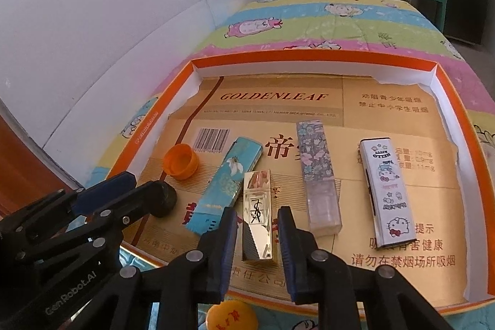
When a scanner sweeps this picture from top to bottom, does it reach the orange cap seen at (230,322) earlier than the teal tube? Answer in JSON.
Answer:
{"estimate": "no"}
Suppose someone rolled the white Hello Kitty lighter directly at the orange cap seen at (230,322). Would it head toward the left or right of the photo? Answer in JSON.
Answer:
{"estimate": "left"}
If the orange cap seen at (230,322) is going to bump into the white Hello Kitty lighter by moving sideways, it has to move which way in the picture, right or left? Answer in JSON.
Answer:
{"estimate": "right"}
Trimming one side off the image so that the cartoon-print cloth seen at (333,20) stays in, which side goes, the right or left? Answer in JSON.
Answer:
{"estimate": "left"}
